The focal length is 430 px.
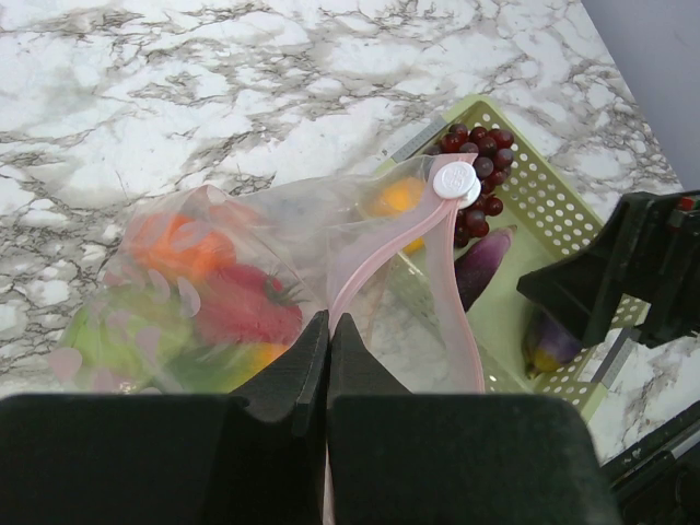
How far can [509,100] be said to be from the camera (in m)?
0.584

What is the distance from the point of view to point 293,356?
0.101 m

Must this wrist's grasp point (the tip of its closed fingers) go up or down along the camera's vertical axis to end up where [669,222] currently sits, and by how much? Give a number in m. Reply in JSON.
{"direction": "up", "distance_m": 0.044}

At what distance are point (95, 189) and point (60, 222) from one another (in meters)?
0.042

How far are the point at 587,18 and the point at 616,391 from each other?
58.7 centimetres

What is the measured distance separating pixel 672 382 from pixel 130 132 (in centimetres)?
68.8

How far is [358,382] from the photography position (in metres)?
0.086

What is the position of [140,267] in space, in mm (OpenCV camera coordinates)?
(-164, 0, 328)

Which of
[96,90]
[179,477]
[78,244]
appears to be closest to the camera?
[179,477]

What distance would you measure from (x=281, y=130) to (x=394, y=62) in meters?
0.186

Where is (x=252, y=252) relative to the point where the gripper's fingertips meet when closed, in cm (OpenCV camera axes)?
(-7.3, -3.1, 18.9)

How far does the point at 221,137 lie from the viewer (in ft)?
1.458

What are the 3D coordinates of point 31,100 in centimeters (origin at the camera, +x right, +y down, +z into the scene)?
(-30.3, -15.7, 39.8)

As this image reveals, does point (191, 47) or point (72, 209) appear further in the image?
point (191, 47)

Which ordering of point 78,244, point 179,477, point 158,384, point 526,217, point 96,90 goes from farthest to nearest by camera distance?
point 526,217 > point 96,90 > point 78,244 > point 158,384 > point 179,477

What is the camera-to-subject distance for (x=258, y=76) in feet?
1.566

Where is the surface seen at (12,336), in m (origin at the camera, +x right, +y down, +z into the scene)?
(-0.276, 0.056, 0.343)

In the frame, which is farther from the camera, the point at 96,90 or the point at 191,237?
the point at 96,90

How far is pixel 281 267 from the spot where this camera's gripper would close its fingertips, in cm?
19.7

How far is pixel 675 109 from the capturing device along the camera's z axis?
2.104 ft

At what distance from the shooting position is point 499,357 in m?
0.465

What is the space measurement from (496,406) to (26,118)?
50.0 centimetres

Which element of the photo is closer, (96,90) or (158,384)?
(158,384)

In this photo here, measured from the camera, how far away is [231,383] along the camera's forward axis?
27.9cm

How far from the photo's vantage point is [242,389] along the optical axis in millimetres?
82

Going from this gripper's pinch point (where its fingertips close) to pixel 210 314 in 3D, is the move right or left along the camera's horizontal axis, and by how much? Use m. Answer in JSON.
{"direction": "left", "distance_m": 0.097}

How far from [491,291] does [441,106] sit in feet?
0.797
